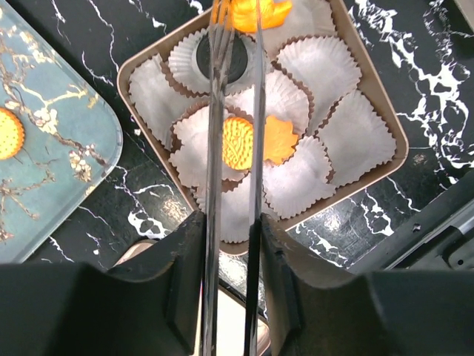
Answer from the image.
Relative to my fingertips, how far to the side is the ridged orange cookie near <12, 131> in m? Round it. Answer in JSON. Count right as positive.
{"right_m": -0.21}

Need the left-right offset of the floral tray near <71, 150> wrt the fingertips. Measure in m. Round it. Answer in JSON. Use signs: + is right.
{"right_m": -0.16}

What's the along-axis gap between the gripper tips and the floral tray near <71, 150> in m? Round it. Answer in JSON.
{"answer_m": 0.12}

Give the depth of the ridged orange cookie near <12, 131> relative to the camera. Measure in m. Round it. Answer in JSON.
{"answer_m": 0.26}

